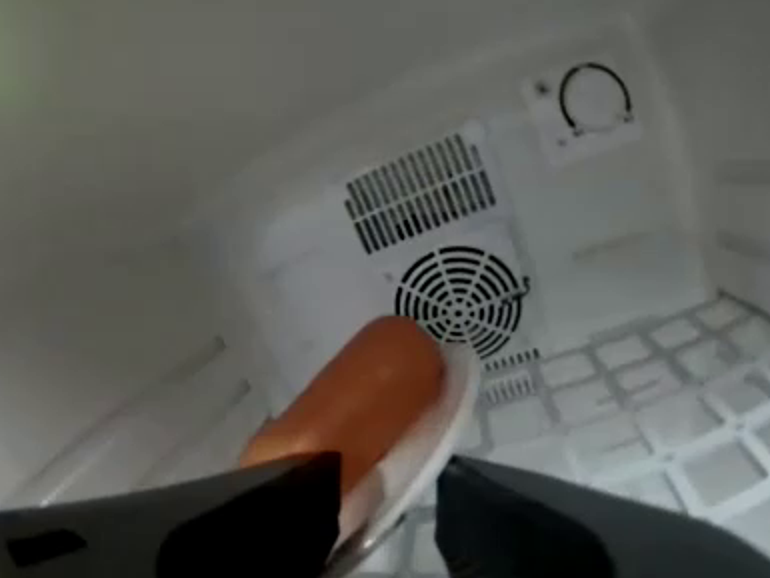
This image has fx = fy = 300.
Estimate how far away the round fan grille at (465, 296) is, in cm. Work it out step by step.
Physical size ≈ 8.8 cm
Endpoints: (409, 268), (518, 323)
Size in pixels = sqrt((518 - 409)^2 + (323 - 268)^2) = 122 px
Distance = focal length * physical size / size in pixels = 300 * 8.8 / 122 = 21.6 cm
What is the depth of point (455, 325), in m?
0.214
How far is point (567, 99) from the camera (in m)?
0.161
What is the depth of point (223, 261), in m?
0.234
